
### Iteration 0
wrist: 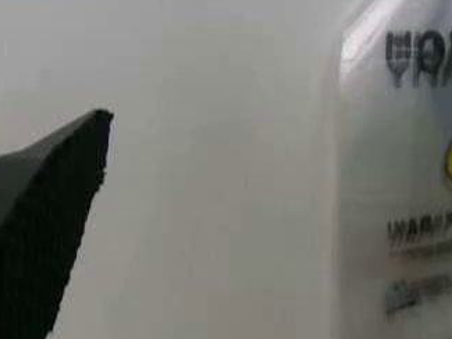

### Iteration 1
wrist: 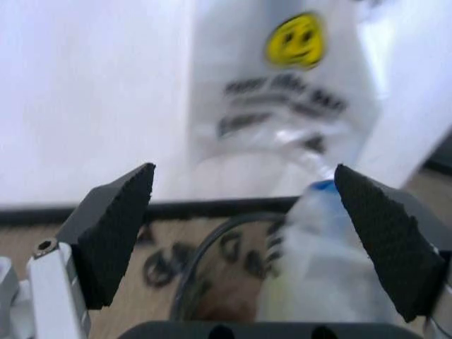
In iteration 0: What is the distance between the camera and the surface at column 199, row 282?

20.6 inches

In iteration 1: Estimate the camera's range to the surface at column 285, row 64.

14.4 inches

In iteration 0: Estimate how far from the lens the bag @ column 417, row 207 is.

17.9 inches

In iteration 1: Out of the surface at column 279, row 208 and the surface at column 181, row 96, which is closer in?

the surface at column 181, row 96

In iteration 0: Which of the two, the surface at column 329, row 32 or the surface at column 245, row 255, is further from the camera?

the surface at column 245, row 255

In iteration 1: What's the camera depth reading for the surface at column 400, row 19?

14.8 inches

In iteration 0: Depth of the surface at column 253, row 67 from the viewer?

17.9 inches

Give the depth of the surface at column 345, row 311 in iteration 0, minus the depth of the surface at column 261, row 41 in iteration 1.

5.8 inches

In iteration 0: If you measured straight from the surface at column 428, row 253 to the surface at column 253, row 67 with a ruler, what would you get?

9.4 inches

